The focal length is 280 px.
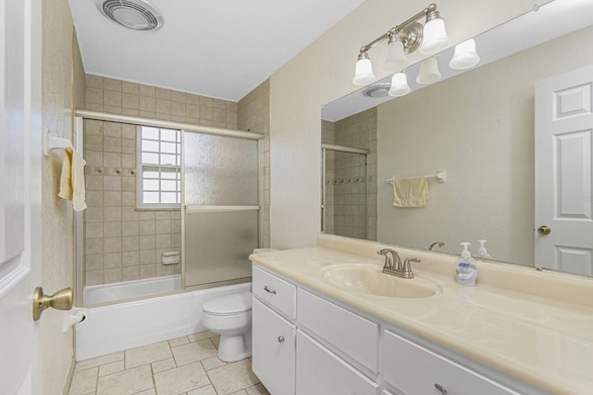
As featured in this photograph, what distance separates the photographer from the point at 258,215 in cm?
289

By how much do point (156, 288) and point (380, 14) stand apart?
3075 mm

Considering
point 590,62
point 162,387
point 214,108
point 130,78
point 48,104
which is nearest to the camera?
point 590,62

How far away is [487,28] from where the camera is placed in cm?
114

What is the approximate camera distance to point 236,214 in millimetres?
2756

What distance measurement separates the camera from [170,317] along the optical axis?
236 cm

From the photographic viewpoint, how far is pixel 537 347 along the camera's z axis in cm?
65

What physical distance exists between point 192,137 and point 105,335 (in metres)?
1.75

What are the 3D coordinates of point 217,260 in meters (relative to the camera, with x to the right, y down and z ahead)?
(-0.75, 0.60, 2.63)

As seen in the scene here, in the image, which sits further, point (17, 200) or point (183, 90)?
point (183, 90)

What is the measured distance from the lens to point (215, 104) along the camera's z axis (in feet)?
11.0

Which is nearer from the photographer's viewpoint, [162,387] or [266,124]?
[162,387]

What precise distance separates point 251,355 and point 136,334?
0.96 meters

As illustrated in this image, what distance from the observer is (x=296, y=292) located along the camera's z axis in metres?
1.30

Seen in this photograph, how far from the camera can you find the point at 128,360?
204 cm

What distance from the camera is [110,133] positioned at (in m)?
2.77

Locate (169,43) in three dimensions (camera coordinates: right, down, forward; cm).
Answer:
(-100, -120, 217)

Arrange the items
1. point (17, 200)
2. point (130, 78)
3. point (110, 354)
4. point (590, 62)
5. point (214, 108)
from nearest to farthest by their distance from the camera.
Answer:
1. point (17, 200)
2. point (590, 62)
3. point (110, 354)
4. point (130, 78)
5. point (214, 108)

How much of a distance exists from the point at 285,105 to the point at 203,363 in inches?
85.6

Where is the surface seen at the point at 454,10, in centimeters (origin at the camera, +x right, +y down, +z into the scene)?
(71, -84, 125)

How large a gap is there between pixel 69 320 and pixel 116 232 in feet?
5.22

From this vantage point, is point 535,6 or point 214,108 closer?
point 535,6

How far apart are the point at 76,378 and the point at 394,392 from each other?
83.1 inches
